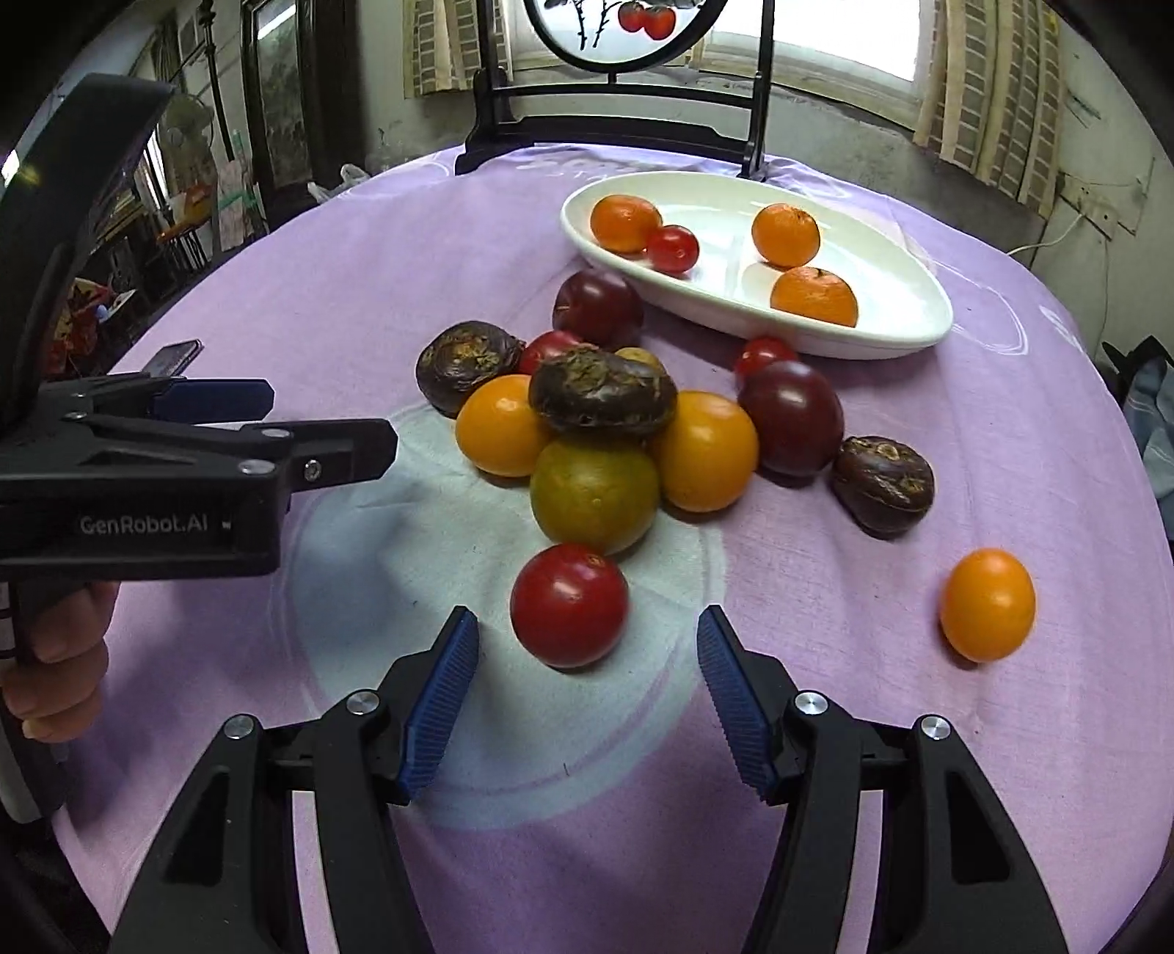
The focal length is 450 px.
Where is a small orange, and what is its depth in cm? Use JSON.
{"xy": [503, 435], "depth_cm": 14.0}
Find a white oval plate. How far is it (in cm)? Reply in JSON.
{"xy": [907, 312], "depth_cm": 21.9}
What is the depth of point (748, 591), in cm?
13.4
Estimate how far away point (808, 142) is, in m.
0.70
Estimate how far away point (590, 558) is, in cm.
11.3
